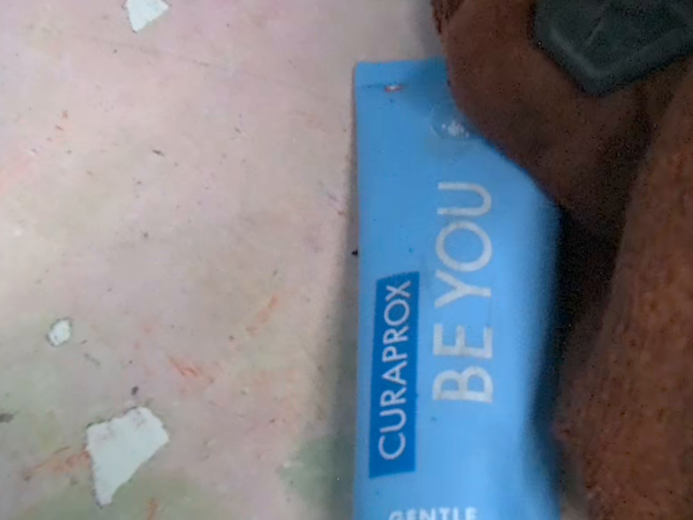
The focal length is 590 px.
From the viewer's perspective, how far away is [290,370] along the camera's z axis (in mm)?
114

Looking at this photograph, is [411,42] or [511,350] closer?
[511,350]

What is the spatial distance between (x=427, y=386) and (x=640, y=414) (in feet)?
0.104

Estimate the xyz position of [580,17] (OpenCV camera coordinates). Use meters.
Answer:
(0.033, -0.031, 0.087)

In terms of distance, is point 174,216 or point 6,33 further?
point 6,33

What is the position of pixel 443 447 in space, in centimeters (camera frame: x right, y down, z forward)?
(1.4, 2.6, 8.4)

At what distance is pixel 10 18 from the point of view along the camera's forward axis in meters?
0.155

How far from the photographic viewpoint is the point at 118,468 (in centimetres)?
11.0

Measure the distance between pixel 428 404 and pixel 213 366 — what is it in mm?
46

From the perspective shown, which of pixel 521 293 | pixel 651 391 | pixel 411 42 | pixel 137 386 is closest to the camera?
pixel 651 391

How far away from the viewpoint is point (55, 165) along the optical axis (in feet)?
0.453

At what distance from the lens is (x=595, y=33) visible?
8.6 centimetres

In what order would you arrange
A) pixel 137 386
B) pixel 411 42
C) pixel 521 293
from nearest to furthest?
pixel 521 293
pixel 137 386
pixel 411 42

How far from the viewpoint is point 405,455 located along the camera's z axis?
8.6 centimetres

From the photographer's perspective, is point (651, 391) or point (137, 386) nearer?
point (651, 391)

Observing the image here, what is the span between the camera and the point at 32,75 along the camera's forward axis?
0.148 meters

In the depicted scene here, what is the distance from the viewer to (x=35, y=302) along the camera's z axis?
0.413 ft

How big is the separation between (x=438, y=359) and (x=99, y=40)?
0.338 ft

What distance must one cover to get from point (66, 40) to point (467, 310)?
10.6cm

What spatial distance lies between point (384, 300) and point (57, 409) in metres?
0.062

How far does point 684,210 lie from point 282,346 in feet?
0.241

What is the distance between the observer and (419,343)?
0.306 ft

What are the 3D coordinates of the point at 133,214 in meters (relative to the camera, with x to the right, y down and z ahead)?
(-0.040, -0.007, 0.131)
